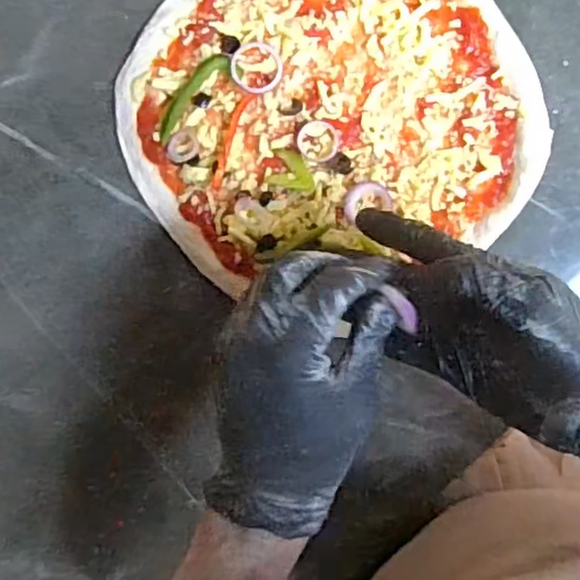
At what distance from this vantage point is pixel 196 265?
0.47 metres

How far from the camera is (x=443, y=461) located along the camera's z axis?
19.71 inches

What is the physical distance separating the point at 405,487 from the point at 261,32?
1.137 ft

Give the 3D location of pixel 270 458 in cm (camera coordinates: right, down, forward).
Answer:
(-0.8, 8.3, 34.9)

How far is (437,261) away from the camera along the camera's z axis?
355mm

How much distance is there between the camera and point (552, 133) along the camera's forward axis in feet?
1.46

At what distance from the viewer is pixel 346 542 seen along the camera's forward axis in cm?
47.0

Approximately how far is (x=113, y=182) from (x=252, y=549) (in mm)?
263

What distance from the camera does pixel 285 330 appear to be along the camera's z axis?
1.098 feet

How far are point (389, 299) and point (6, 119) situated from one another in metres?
0.32

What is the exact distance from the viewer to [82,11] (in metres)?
0.45

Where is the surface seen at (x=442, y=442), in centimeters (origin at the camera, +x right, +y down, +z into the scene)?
(11.6, 11.0, 49.9)

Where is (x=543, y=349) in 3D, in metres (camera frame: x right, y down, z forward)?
(0.120, 0.026, 0.301)

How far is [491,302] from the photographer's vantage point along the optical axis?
31.2cm

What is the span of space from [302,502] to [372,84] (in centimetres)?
27.8

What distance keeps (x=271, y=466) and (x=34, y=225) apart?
0.863ft

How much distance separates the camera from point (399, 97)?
1.467 feet
